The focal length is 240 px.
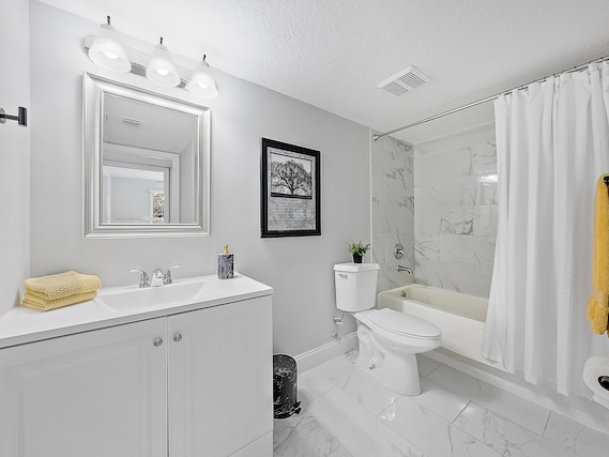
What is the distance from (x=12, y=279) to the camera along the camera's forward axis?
2.78ft

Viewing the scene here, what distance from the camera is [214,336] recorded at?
1.01 meters

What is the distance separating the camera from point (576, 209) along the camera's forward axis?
1.47 metres

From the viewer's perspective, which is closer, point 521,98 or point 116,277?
point 116,277

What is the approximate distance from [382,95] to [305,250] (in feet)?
4.47

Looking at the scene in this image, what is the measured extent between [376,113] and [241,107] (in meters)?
1.25

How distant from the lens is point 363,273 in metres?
2.08

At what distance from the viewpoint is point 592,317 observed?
1228mm

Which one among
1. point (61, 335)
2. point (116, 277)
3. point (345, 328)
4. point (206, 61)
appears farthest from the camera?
point (345, 328)

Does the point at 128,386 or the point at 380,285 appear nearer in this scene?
the point at 128,386

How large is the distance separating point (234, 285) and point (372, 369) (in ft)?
4.64

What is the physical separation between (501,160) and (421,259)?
1436 mm

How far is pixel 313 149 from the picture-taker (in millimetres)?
2034

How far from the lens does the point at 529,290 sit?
1563 mm

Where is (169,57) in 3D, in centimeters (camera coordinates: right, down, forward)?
(-70, -89, 120)

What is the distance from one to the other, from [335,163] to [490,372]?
201cm

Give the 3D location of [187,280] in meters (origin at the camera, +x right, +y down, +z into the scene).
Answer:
(-0.67, 0.30, 1.33)

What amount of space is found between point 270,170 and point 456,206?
206 cm

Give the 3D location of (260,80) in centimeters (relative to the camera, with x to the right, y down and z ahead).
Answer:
(-32, -104, 167)

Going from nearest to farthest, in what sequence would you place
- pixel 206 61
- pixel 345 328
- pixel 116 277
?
1. pixel 116 277
2. pixel 206 61
3. pixel 345 328

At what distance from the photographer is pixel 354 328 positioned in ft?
7.72

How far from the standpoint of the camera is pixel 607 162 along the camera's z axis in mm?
1389

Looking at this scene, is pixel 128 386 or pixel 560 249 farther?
pixel 560 249
